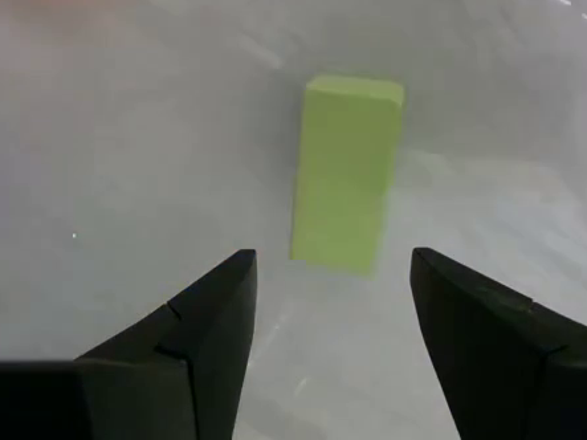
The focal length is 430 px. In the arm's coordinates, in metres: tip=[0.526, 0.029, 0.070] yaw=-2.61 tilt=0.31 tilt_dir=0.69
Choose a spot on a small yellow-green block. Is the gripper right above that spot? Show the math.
Small yellow-green block: at (345, 172)
Spot straight below the gripper: (370, 213)
Offset right in the image ≈ -0.009 m
Offset up in the image ≈ 0.013 m
Image right, in the arm's axes = (cos(yaw), sin(yaw)) = (cos(-2.61), sin(-2.61)) = (-0.862, -0.507)
Image up, in the arm's axes = (-sin(yaw), cos(yaw)) = (0.507, -0.862)
Move = offset right * image right + offset up * image up = -0.009 * (-0.862, -0.507) + 0.013 * (0.507, -0.862) = (0.014, -0.007) m
Target = tip + move = (0.526, 0.029) + (0.014, -0.007) = (0.540, 0.022) m
Distance to move = sqrt(0.014^2 + (-0.007)^2) = 0.016 m
Lined up (within 0.02 m)? 0.016 < 0.02, so yes
